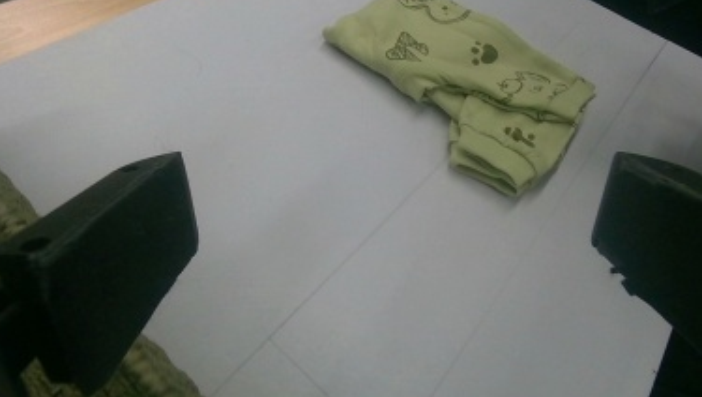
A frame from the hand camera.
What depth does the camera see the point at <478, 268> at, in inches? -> 11.0
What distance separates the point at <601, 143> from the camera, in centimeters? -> 36.4
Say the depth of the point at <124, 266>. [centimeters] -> 6.8
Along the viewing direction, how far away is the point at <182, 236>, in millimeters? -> 84
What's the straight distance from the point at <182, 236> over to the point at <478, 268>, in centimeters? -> 23.4
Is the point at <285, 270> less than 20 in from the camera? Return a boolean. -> True
